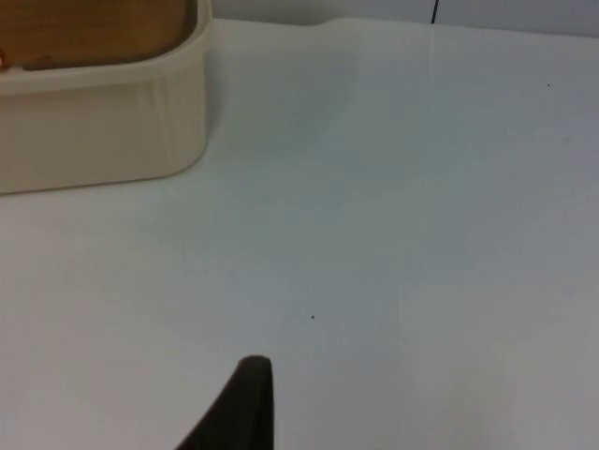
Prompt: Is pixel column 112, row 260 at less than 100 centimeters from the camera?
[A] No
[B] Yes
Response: B

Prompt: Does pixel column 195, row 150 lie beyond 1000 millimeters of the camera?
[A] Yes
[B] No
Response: B

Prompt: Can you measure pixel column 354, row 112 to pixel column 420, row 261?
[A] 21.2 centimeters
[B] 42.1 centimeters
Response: A

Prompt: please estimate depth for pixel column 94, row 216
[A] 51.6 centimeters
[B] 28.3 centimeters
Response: A

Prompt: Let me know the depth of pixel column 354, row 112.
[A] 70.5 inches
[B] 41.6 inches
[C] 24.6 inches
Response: C

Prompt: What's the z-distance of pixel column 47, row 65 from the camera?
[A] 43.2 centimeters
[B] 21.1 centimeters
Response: A

